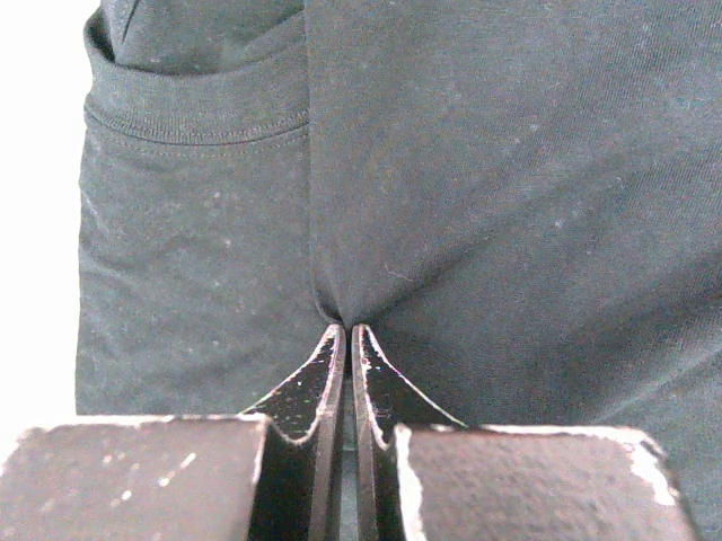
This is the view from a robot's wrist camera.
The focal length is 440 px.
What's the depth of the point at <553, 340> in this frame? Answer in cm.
~13.7 centimetres
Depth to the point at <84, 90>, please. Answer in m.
~0.160 metres
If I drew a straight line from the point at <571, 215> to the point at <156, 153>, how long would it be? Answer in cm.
~13.6 centimetres
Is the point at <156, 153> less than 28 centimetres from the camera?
yes
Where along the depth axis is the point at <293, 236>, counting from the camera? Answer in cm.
~15.0 centimetres
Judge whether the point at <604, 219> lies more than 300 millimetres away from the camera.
no
